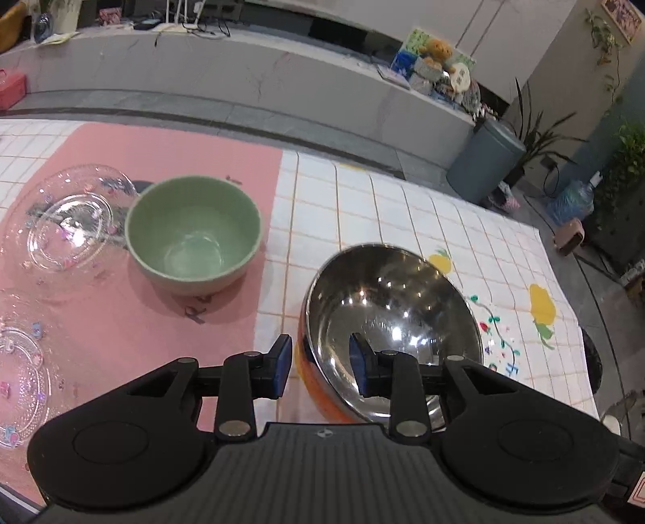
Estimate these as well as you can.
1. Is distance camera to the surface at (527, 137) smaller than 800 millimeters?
no
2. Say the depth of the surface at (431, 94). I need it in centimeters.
122.7 centimeters
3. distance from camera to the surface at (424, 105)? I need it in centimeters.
118.9 centimeters
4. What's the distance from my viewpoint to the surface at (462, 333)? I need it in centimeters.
19.4 centimeters
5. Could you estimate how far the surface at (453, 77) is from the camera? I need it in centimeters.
118.3 centimeters
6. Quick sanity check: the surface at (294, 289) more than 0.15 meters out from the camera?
yes
